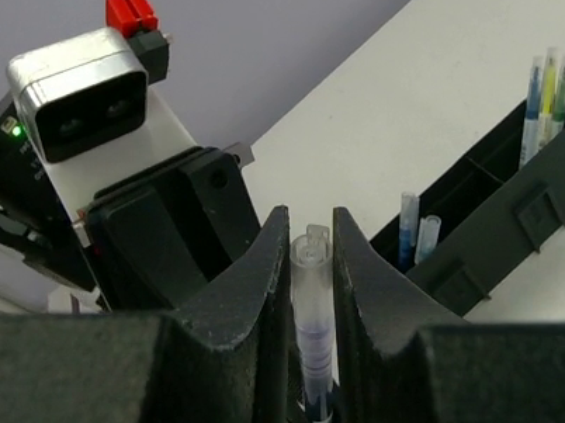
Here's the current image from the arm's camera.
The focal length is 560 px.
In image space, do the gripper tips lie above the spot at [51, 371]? yes
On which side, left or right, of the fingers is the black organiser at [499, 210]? right
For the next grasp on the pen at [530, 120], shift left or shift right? right
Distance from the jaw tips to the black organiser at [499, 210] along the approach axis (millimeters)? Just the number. 154
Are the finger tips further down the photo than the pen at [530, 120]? yes
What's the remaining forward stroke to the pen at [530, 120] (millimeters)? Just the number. 227
